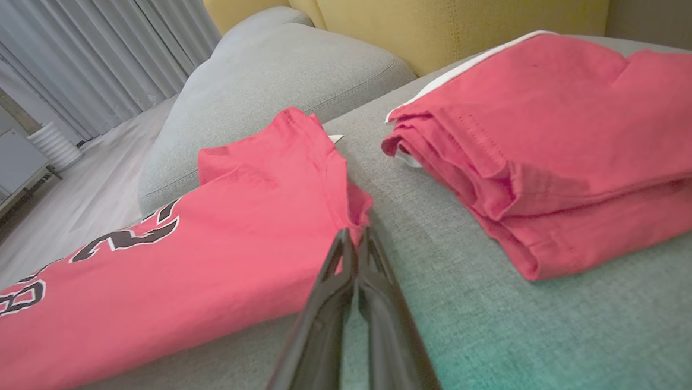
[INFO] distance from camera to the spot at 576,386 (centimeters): 9
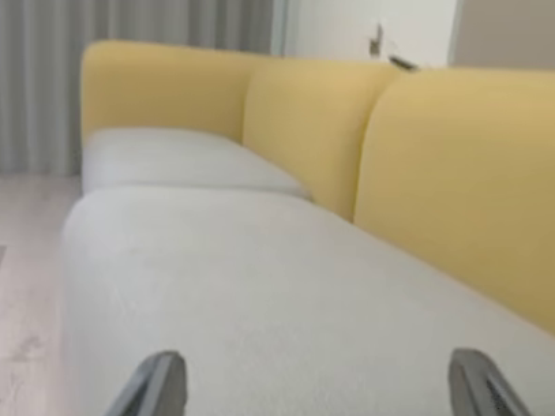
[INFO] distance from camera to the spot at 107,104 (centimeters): 278
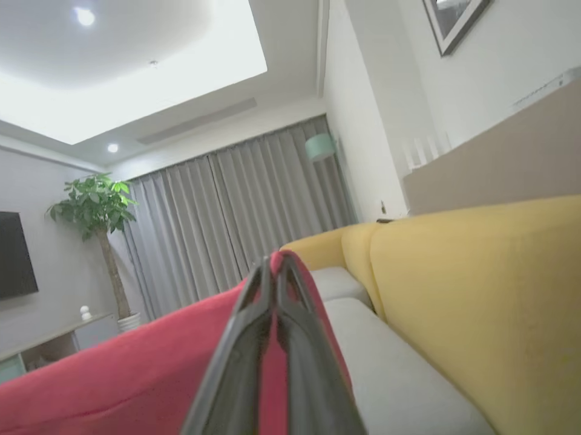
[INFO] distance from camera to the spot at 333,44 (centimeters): 243
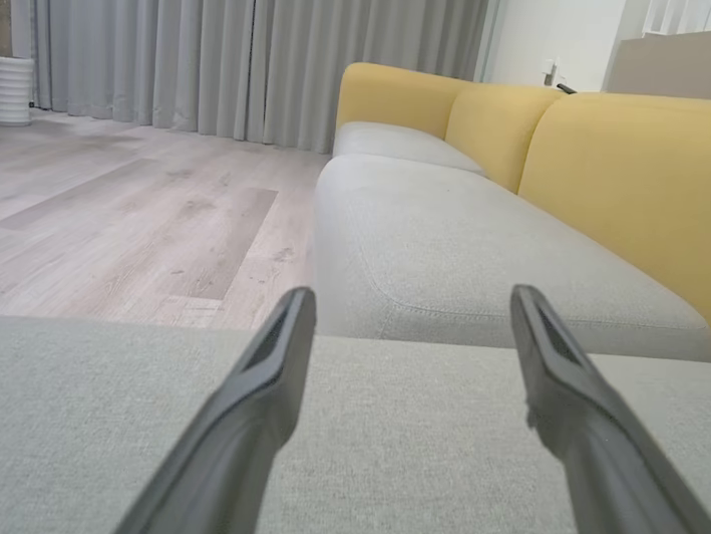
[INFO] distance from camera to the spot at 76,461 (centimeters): 26
